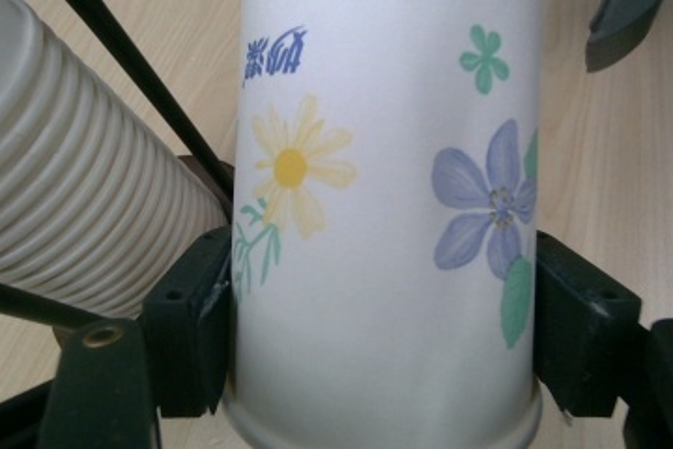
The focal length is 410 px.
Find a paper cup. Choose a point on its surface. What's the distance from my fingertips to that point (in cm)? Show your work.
Where the fingertips would meet: pixel (365, 251), depth ≈ 11.4 cm
Paper cup: pixel (387, 180), depth ≈ 5.2 cm
Forward = object depth − fingertip depth = 5.2 − 11.4 = -6.2 cm
Right of the fingertips ≈ -0.2 cm
Down from the fingertips ≈ -1.3 cm
Distance = √(forward² + right² + down²) = √((-6.2)² + (-0.2)² + (-1.3)²) = 6.3 cm
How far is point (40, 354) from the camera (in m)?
0.182
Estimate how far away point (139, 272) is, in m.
0.132
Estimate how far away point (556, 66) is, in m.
0.200
